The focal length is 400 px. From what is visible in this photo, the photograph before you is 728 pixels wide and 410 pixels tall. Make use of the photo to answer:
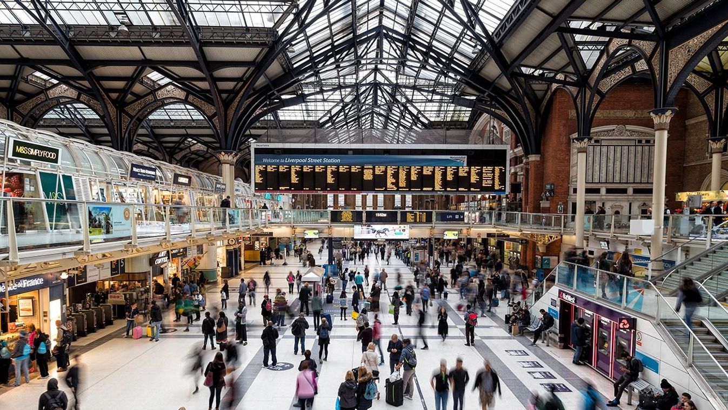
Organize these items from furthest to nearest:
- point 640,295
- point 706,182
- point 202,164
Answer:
point 202,164 > point 706,182 > point 640,295

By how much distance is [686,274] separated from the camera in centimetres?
1124

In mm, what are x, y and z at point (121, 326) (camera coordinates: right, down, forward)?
(-9185, 4613, 15148)

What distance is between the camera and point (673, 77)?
535 inches

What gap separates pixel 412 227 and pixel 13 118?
25082mm

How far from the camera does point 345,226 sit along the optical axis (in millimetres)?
24234

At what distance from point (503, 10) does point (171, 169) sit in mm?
19210

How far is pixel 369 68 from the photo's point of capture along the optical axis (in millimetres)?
30141

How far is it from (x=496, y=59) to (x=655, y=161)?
28.8 ft

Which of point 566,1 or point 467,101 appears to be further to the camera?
point 467,101

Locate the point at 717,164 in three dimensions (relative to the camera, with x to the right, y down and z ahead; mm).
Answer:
(16297, -1881, 18453)

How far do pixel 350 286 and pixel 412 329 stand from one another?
8628 mm

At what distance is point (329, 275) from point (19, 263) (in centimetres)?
1658

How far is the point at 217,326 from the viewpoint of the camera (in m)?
11.8

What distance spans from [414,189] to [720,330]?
1531 cm

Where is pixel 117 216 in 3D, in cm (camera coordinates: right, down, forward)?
(-590, 28, 956)

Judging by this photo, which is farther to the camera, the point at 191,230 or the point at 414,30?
the point at 414,30

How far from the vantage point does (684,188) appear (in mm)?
22578

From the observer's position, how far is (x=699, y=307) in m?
8.59

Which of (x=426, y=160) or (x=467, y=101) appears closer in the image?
(x=426, y=160)

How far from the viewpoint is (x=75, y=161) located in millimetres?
13836

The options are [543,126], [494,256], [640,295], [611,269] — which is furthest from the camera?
[494,256]

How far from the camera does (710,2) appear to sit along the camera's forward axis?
12.2m
